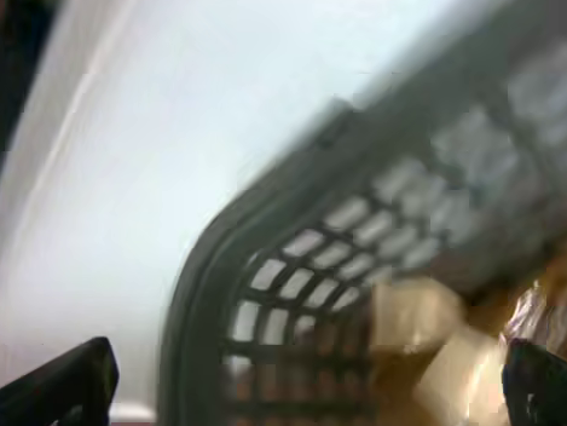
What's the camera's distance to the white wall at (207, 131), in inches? 10.8 in.
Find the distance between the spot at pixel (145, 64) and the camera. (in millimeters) 235 mm.
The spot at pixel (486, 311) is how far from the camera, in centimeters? 24.7 cm.
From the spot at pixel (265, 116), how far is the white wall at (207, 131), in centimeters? 4.2 cm.
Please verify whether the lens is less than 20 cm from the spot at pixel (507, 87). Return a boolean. True
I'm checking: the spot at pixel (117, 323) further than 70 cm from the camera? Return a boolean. False
